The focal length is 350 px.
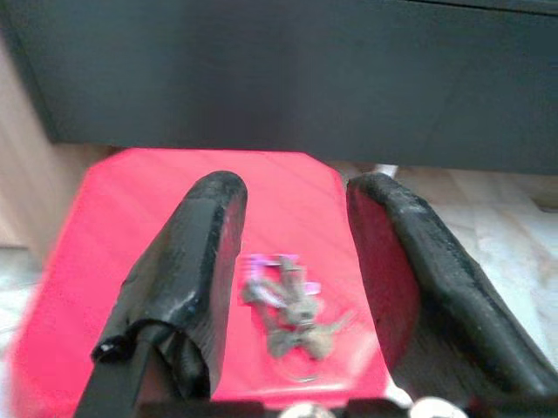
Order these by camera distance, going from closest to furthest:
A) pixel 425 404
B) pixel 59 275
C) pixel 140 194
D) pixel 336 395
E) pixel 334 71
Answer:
1. pixel 425 404
2. pixel 336 395
3. pixel 59 275
4. pixel 140 194
5. pixel 334 71

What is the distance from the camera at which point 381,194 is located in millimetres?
78

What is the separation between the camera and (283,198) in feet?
1.195

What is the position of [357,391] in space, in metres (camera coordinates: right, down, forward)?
(0.053, 0.123, 0.228)

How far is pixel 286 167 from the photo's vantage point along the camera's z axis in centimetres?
39.9

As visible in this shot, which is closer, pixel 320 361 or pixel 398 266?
pixel 398 266

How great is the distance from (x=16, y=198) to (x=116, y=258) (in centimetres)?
47.8

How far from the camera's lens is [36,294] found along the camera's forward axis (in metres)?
0.258

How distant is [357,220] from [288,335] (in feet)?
0.600

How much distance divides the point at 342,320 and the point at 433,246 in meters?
0.219

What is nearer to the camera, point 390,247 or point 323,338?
point 390,247

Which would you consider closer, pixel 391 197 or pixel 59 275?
pixel 391 197

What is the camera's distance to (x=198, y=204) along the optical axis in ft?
0.237

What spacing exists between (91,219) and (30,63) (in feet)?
1.517

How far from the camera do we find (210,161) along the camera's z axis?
39.1 cm

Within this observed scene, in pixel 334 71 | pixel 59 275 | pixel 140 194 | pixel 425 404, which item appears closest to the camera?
pixel 425 404

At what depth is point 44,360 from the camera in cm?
22.5

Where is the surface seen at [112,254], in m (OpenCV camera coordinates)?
(-0.136, 0.043, 0.290)

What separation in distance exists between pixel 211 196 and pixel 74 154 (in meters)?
0.846

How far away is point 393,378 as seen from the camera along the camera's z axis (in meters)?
0.072

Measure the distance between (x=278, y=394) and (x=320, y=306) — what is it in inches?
2.85

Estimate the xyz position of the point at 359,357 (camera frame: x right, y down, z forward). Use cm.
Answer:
(5.8, 10.8, 24.5)

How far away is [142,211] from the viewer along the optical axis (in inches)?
12.96
